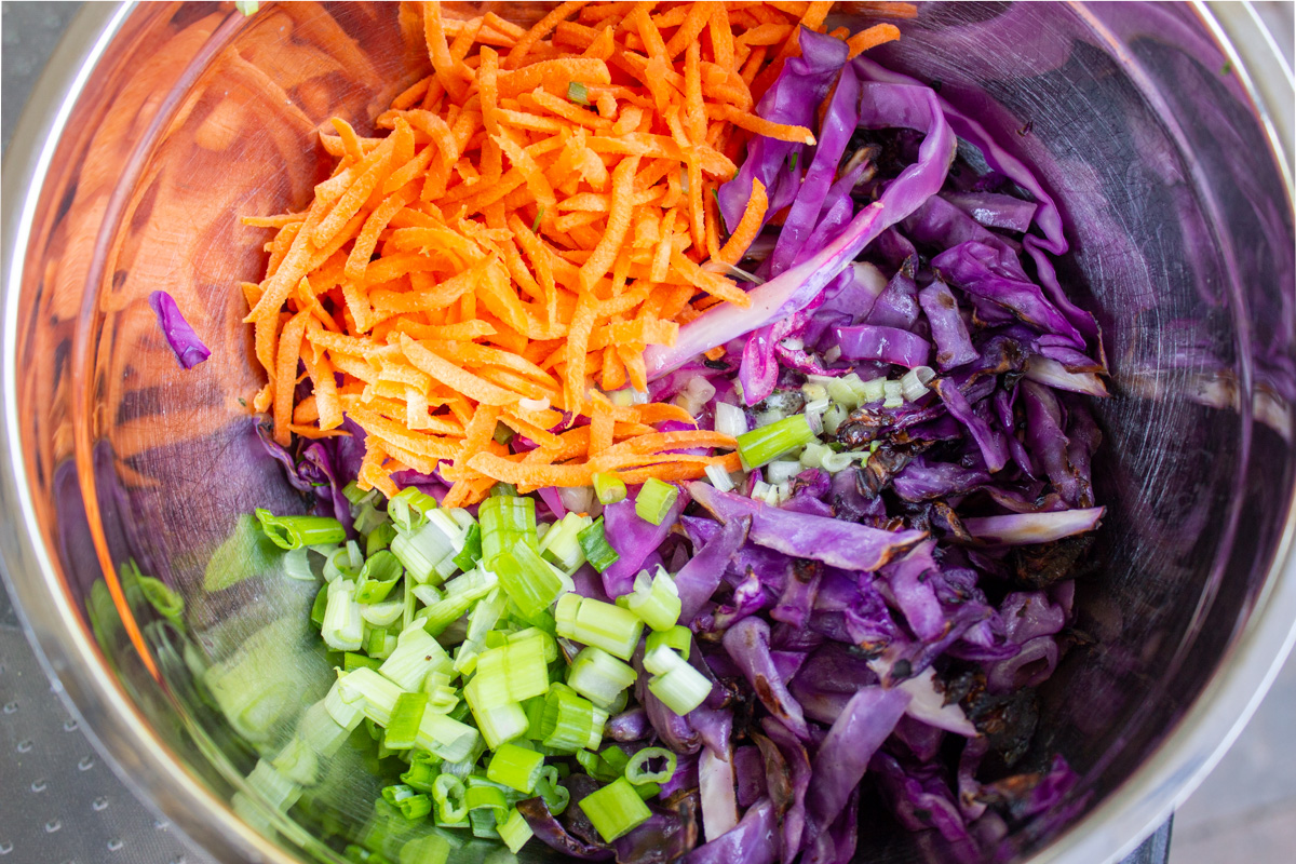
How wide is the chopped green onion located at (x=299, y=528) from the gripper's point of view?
~0.008 m.
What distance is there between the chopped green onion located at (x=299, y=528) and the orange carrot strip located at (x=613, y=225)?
~0.105 m.
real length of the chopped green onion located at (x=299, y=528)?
~0.020 m.
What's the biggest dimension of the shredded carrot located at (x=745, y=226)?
~0.020 m.
